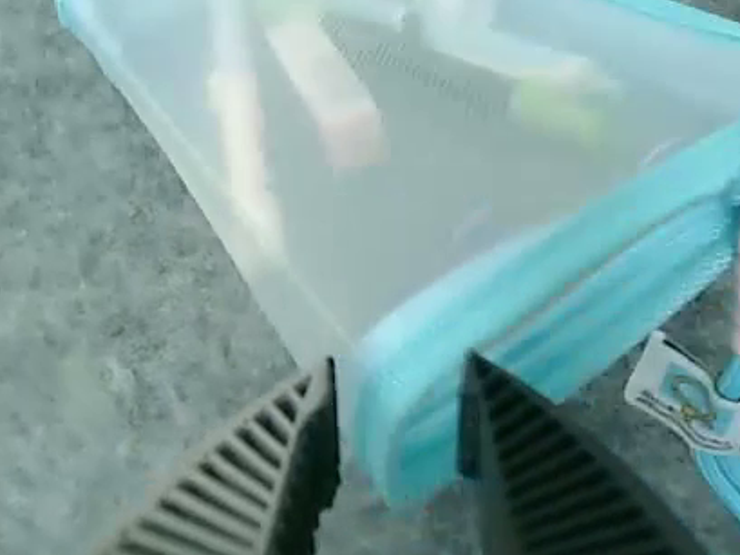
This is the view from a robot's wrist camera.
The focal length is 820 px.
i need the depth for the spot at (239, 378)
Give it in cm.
Somewhere near 21.7 cm.
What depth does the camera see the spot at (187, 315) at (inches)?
8.9 in.
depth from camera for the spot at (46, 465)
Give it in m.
It's roughly 0.215 m from the lens.
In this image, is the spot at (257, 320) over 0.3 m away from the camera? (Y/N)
N
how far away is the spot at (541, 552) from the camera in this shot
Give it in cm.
8.7 cm from the camera.
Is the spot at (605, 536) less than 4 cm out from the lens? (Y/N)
N
